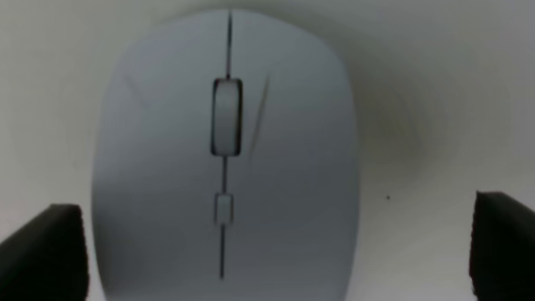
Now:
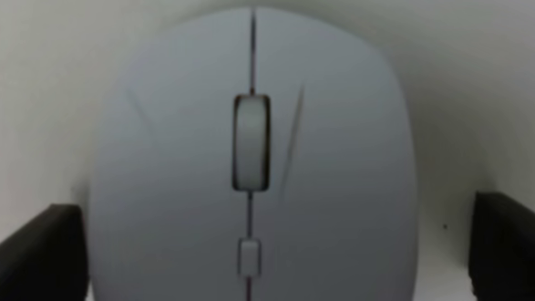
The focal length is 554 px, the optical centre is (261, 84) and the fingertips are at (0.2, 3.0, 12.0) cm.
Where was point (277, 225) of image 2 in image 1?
[245, 181]
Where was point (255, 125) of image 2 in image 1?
[230, 103]
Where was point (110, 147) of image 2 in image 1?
[111, 119]
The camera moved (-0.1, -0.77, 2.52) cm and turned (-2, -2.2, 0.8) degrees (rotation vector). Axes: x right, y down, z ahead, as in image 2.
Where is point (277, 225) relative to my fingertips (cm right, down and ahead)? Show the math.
In image 1: (245, 181)
Lens distortion: small
Corrected for the turn = (245, 181) rotated by (2, 2.2, -0.8) degrees = (268, 161)
Shift in y = 161 - 225 = -64 px
Pixels from centre = 161 - 84 = 77 px
Depth = (focal length * move down - pixels from centre * move ahead) / shift = (554 * (-0.77) - 77 * 2.52) / (-64) = (-426.58 - 194.04) / (-64) = -620.62 / (-64) = 9.7 cm
Right of the camera = (x - centre x) * depth / focal length = (277 - 261) * 9.7 / 554 = 0.3 cm
Down from the camera = (y - centre y) * depth / focal length = (225 - 84) * 9.7 / 554 = 2.5 cm
Offset = (right, down, depth) - fingertips = (0.3, 2.5, 9.7) - (0.2, 3.0, 12.0) = (0.1, -0.5, -2.3) cm
Between the fingers? maybe
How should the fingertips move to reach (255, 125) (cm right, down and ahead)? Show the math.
In image 1: (230, 103)
Lens distortion: small
Corrected for the turn = (230, 103) rotated by (2, 2.2, -0.8) degrees = (251, 84)
Shift in y = 84 - 125 = -41 px
Pixels from centre = 84 - 84 = 0 px
Depth = (focal length * move down - pixels from centre * move ahead) / shift = (554 * (-0.77) - 0 * 2.52) / (-41) = (-426.58 - 0) / (-41) = -426.58 / (-41) = 10.4 cm
Right of the camera = (x - centre x) * depth / focal length = (255 - 261) * 10.4 / 554 = -0.1 cm
Down from the camera = (y - centre y) * depth / focal length = (125 - 84) * 10.4 / 554 = 0.8 cm
Offset = (right, down, depth) - fingertips = (-0.1, 0.8, 10.4) - (0.2, 3.0, 12.0) = (-0.3, -2.2, -1.6) cm
Between the fingers? no
